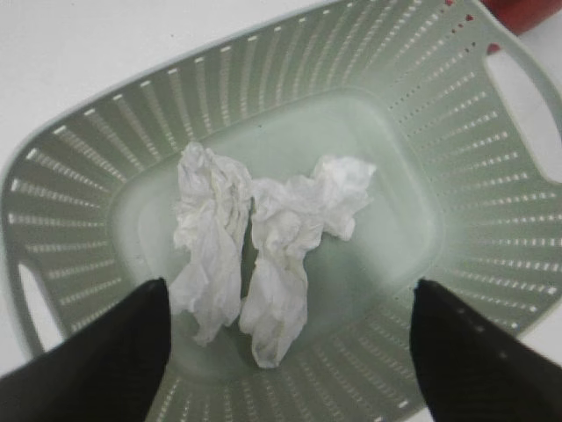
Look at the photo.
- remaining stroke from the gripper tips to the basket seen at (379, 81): 18.3 cm
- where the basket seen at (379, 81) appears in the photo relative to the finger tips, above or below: above
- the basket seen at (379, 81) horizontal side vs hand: right
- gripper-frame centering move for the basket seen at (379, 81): 5.8 cm to the right, then 4.6 cm up
